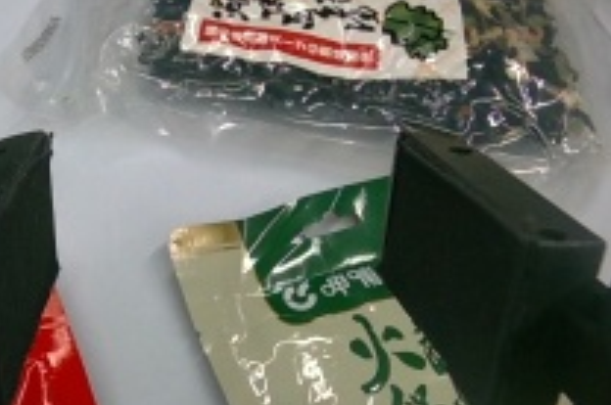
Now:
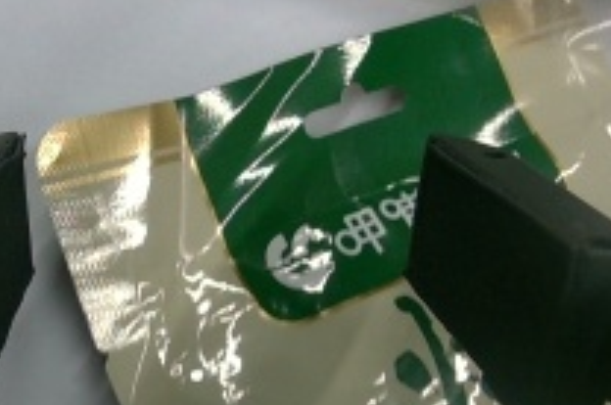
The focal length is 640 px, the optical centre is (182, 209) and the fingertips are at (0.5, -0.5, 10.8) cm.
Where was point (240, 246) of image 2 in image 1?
[270, 291]
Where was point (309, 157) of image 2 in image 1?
[309, 246]
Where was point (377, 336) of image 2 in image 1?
[341, 331]
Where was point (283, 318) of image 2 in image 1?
[293, 323]
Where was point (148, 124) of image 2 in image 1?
[222, 230]
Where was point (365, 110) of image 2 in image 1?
[341, 225]
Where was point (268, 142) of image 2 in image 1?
[287, 239]
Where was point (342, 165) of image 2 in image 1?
[327, 251]
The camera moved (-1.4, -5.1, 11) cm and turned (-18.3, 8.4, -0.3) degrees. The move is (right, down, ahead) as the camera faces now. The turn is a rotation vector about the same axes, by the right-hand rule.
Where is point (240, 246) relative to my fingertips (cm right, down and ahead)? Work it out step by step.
In image 1: (270, 291)
Lens distortion: small
Without the rotation = (270, 291) rotated by (18.3, -8.4, 0.3) degrees = (175, 85)
Shift in y = 85 - 246 = -161 px
Pixels from centre = 85 - 209 = -124 px
Depth = (focal length × move down - pixels from centre × move ahead) / shift = (640 × (-5.1) - (-124) × 11) / (-161) = (-3264 - (-1364)) / (-161) = -1900 / (-161) = 11.8 cm
Right of the camera = (x - centre x) × depth / focal length = (240 - 182) × 11.8 / 640 = 1.1 cm
Down from the camera = (y - centre y) × depth / focal length = (246 - 209) × 11.8 / 640 = 0.7 cm
Offset = (right, down, depth) - fingertips = (1.1, 0.7, 11.8) - (0.5, -0.5, 10.8) = (0.6, 1.2, 1.0) cm
Between the fingers? maybe
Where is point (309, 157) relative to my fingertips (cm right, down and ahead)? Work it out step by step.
In image 1: (309, 246)
Lens distortion: small
Without the rotation = (309, 246) rotated by (18.3, -8.4, 0.3) degrees = (216, 39)
Shift in y = 39 - 157 = -118 px
Pixels from centre = 39 - 209 = -170 px
Depth = (focal length × move down - pixels from centre × move ahead) / shift = (640 × (-5.1) - (-170) × 11) / (-118) = (-3264 - (-1870)) / (-118) = -1394 / (-118) = 11.8 cm
Right of the camera = (x - centre x) × depth / focal length = (309 - 182) × 11.8 / 640 = 2.3 cm
Down from the camera = (y - centre y) × depth / focal length = (157 - 209) × 11.8 / 640 = -1.0 cm
Offset = (right, down, depth) - fingertips = (2.3, -1.0, 11.8) - (0.5, -0.5, 10.8) = (1.8, -0.5, 1.0) cm
Between the fingers? maybe
